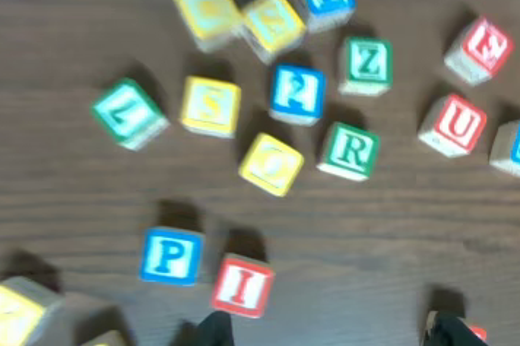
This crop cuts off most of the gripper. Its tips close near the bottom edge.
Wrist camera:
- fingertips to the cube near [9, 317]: 25 cm.
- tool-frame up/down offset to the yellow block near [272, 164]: Down by 5 cm.
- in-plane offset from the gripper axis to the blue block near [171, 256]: Left by 9 cm, down by 10 cm.
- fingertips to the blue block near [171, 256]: 21 cm.
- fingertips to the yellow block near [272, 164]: 21 cm.
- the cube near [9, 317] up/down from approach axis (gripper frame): Down by 12 cm.
